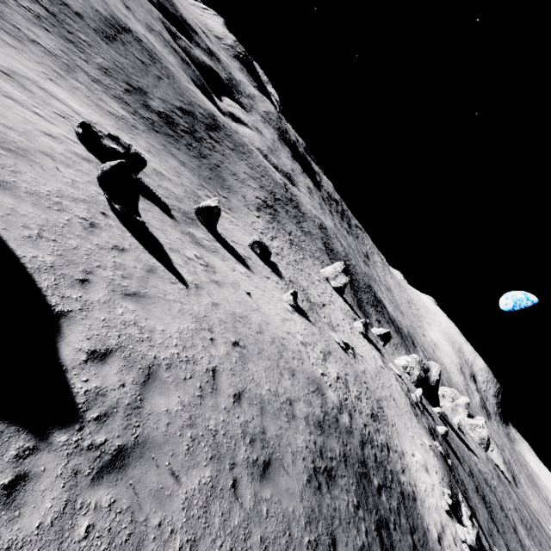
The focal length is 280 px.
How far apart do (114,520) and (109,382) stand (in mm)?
2164

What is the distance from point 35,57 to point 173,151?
48.7ft

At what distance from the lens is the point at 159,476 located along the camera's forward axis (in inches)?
195

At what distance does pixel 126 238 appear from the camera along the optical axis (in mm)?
9477

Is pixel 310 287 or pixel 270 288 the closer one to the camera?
pixel 270 288

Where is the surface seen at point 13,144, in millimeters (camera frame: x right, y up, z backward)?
(-8222, 4118, -8641)

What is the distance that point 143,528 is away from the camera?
4.27 meters

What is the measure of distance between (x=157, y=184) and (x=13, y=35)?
40.4ft

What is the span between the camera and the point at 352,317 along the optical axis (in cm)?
4772

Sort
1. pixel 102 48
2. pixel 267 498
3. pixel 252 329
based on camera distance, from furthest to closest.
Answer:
1. pixel 102 48
2. pixel 252 329
3. pixel 267 498

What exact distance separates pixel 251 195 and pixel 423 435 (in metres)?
42.3

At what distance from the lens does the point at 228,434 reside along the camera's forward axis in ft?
22.9

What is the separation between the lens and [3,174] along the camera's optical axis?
7.02 meters

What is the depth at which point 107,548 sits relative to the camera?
379 centimetres

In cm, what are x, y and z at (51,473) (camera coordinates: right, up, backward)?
(-311, -275, -382)

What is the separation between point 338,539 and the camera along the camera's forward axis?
808cm

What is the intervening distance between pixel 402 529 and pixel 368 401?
894cm

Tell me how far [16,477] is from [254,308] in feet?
39.8

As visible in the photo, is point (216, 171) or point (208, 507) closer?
point (208, 507)

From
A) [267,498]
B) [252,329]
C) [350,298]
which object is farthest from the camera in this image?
[350,298]

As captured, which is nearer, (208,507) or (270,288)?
(208,507)

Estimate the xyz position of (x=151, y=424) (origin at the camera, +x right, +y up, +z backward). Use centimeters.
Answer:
(-246, -295, -544)

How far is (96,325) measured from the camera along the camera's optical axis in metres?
5.94
